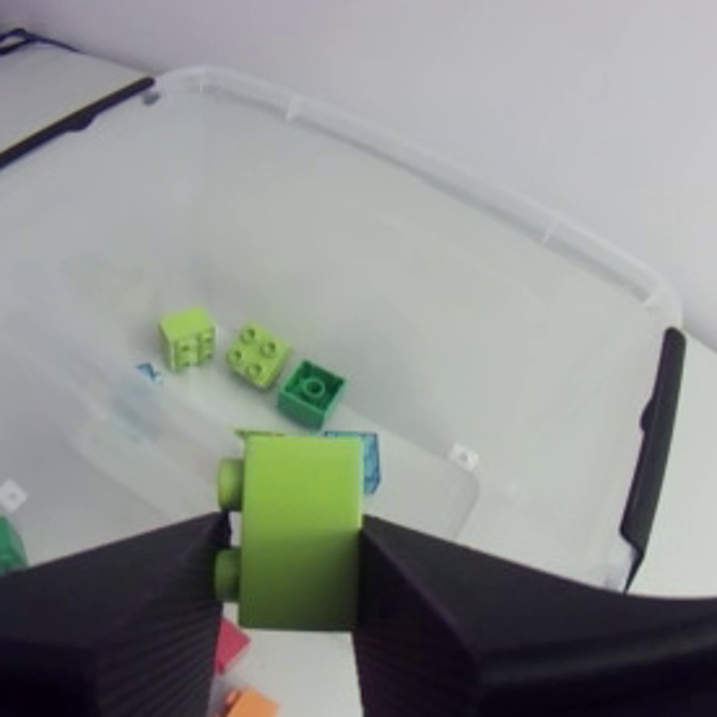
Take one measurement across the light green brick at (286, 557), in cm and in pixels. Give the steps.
True size ≈ 3.0 cm
Edges: (282, 631), (293, 433)
Size in the image = √((293 - 282)² + (631 - 433)²) = 198 px
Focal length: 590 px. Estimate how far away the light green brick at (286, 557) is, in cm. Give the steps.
Distance from the camera = focal length × true size / size in the image = 590 × 3.0 / 198 = 8.9 cm
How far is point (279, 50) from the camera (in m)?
0.559
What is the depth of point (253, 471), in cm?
8.7
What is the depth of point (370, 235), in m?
0.300
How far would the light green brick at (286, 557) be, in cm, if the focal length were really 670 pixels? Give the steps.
Distance from the camera = focal length × true size / size in the image = 670 × 3.0 / 198 = 10.2 cm
